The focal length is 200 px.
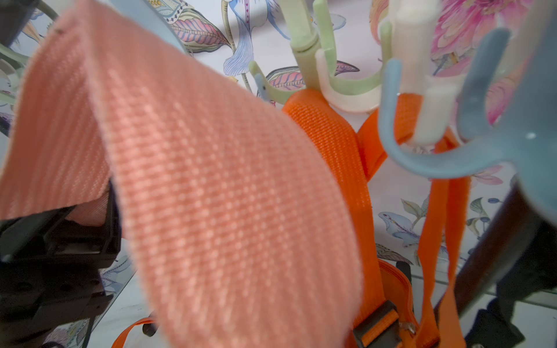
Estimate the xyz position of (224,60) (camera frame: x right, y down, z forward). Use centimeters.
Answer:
(-7.8, -16.1, 31.6)

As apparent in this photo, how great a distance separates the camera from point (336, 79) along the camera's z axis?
0.109 metres

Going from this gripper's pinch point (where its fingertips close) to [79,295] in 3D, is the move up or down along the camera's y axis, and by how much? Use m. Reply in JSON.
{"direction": "down", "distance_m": 0.034}

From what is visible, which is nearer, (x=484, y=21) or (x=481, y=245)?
(x=481, y=245)

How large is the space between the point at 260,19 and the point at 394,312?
1.099 feet

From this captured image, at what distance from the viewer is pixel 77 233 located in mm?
143

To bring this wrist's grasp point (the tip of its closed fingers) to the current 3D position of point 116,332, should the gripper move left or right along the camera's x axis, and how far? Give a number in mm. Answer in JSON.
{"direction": "left", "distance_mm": 440}

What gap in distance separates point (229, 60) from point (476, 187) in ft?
1.397

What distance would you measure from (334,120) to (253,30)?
23.2 cm

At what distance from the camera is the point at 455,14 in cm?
19.3

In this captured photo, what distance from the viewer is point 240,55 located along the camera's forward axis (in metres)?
0.302

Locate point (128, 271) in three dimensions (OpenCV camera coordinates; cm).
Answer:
(-53.6, 36.3, 72.5)

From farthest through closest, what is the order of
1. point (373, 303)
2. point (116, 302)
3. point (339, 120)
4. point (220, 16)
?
1. point (116, 302)
2. point (220, 16)
3. point (373, 303)
4. point (339, 120)

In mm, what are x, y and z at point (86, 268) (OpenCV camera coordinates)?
(-144, 74, 151)

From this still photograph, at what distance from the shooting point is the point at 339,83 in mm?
110

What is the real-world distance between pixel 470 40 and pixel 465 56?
1.4 centimetres

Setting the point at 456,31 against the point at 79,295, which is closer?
the point at 79,295

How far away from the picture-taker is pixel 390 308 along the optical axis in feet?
0.538

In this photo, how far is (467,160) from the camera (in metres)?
0.066

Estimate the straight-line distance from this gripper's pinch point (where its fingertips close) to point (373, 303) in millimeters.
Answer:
123

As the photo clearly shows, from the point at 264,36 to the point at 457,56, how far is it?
0.228 m

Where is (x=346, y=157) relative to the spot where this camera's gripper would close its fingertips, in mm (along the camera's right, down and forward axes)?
(42, -56, 17)

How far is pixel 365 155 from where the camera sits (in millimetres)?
117

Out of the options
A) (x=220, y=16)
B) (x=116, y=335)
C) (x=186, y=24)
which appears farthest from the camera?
(x=116, y=335)

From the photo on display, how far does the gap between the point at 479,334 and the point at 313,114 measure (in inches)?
10.58

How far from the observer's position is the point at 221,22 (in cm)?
28.0

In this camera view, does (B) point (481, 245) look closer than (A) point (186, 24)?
Yes
